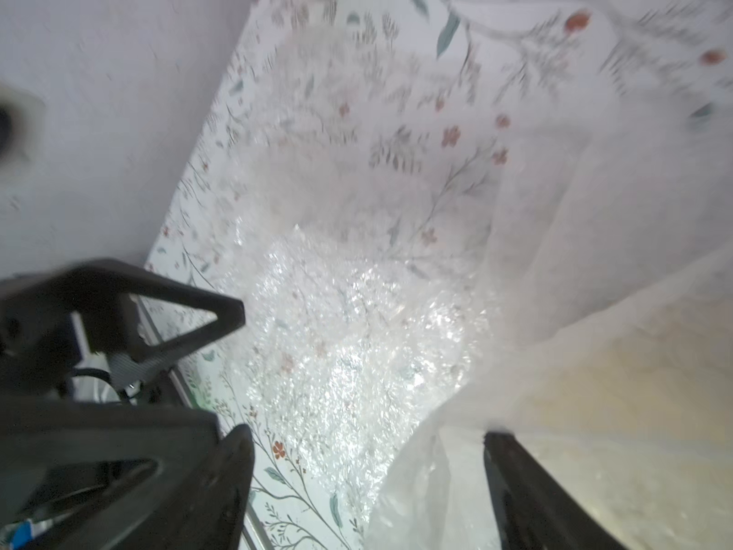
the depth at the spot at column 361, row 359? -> 26.9 cm
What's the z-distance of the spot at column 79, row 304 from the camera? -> 13.9 cm
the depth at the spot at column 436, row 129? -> 26.0 cm
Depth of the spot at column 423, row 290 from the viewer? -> 24.7 cm
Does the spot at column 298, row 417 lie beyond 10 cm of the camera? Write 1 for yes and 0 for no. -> 1
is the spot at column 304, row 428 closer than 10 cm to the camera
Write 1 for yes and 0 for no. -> 0
